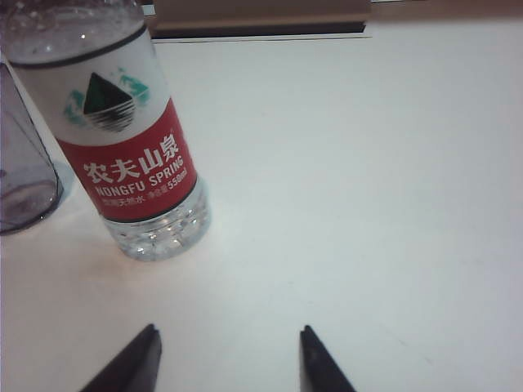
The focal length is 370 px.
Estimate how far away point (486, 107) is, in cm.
32.9
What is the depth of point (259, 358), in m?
0.178
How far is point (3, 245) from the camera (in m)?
0.259
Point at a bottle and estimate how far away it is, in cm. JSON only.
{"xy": [82, 57], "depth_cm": 15.2}
